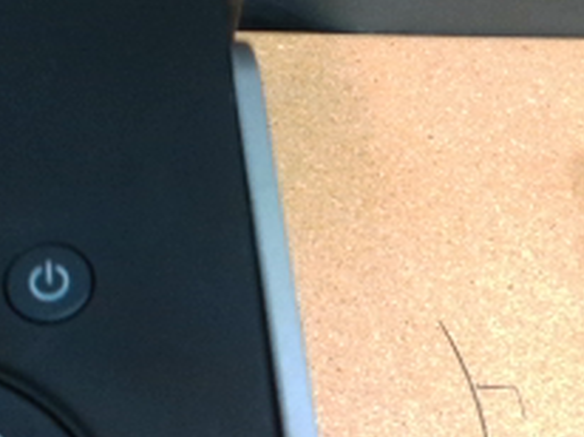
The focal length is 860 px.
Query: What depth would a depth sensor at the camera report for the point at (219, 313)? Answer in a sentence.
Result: I'd estimate 129 mm.
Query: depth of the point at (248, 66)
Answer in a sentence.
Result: I'd say 150 mm.
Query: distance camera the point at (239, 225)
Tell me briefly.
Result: 136 mm from the camera.
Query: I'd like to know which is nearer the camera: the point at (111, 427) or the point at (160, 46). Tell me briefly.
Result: Looks like the point at (111, 427).
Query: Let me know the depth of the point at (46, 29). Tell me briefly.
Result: About 143 mm from the camera.
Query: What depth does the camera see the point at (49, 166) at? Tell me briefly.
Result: Estimated at 133 mm.
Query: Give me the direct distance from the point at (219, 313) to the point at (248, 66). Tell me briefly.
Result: About 46 mm, straight-line.
